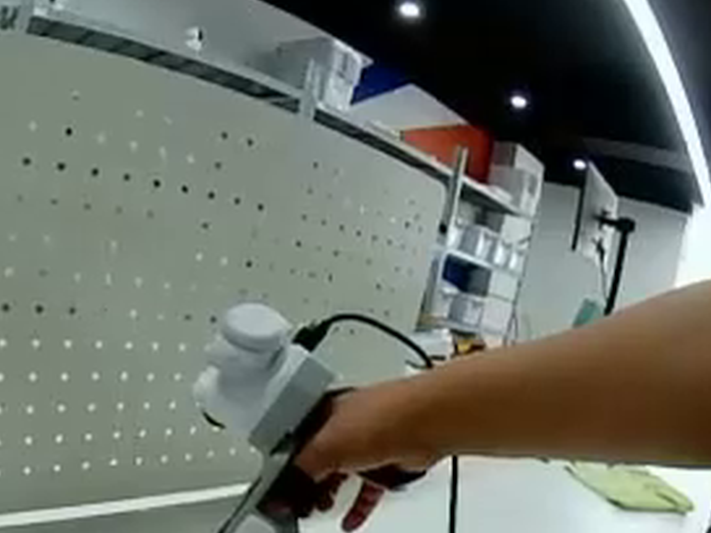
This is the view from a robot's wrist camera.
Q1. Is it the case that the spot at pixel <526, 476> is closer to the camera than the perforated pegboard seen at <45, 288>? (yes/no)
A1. No

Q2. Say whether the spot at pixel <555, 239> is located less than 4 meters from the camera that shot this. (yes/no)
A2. No

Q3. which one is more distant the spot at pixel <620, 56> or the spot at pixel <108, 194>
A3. The farther one is the spot at pixel <620, 56>.

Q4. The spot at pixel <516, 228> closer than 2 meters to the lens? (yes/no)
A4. No

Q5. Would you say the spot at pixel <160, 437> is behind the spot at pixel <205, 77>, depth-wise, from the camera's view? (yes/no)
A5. No

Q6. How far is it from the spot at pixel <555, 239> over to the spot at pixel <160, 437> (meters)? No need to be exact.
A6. I'd say 5.4 meters.

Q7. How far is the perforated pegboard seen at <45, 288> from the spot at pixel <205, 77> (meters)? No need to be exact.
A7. Looks like 2.6 meters.

